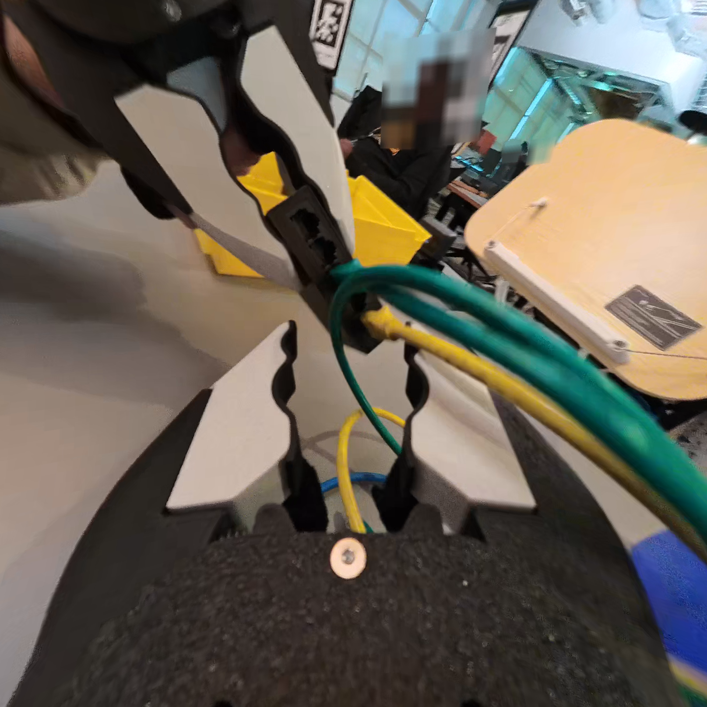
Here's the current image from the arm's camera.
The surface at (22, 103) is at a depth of 6.1 in.
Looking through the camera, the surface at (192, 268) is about 12.6 in away.
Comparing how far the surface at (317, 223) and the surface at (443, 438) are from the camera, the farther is the surface at (317, 223).
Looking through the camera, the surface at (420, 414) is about 3.2 in away.
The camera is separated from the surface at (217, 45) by 4.7 in.
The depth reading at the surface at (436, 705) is 1.4 in.
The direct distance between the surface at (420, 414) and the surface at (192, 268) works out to 12.7 in.
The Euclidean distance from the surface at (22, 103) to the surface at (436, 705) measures 10.9 in.
